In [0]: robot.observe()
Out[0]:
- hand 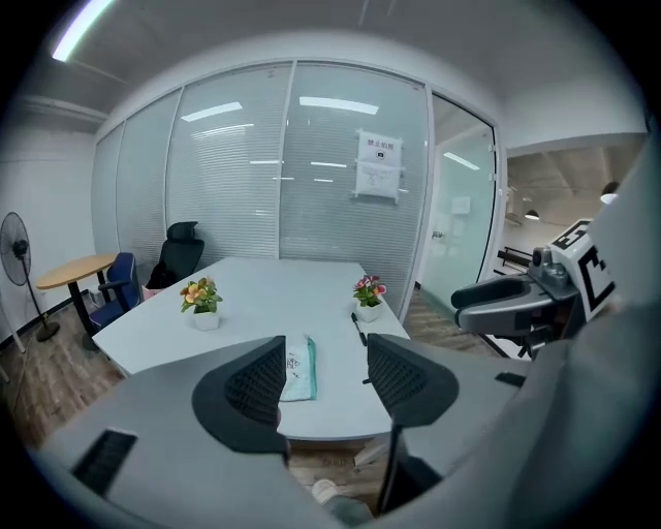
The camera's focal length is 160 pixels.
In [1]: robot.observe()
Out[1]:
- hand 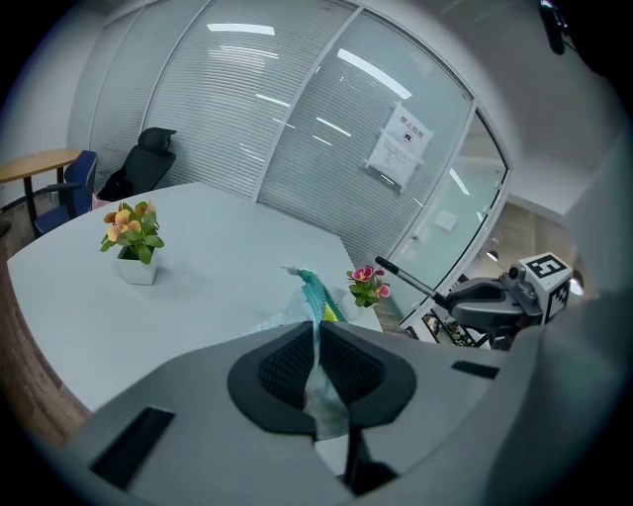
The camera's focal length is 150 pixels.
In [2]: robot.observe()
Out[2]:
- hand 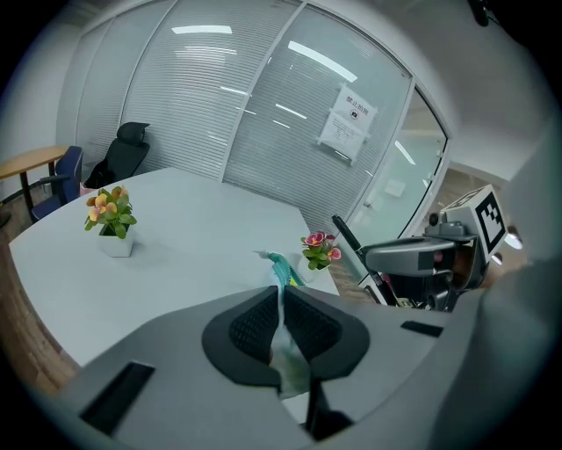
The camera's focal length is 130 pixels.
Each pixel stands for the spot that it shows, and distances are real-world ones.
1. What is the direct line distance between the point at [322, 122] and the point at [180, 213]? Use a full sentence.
Taking depth into account, the point at [322, 122] and the point at [180, 213] are 97.9cm apart.
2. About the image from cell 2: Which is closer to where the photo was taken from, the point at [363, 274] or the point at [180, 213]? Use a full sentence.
Between the point at [363, 274] and the point at [180, 213], the one more in the foreground is the point at [180, 213].
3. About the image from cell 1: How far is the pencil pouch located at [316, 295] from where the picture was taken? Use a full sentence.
From where the picture was taken, the pencil pouch located at [316, 295] is about 13.1cm away.
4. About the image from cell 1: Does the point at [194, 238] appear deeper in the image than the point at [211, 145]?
no
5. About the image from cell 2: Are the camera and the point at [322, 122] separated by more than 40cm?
yes
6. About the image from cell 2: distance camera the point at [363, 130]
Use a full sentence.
The distance from the camera to the point at [363, 130] is 77.1cm.
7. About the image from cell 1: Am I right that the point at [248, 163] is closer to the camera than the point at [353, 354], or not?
no
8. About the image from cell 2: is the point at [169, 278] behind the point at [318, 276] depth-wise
no
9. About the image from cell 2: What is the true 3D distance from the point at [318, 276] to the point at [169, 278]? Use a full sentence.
The estimated distance from the point at [169, 278] to the point at [318, 276] is 41.7cm.
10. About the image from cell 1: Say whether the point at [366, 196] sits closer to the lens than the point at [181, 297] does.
no
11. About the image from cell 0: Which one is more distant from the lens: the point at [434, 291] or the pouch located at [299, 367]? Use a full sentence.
Between the pouch located at [299, 367] and the point at [434, 291], the one that lies farther from the camera is the point at [434, 291].
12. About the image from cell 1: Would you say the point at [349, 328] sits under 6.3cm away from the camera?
no
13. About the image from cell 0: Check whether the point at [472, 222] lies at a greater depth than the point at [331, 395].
yes
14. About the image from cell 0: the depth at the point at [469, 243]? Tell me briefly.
The camera depth at the point at [469, 243] is 153.0cm.
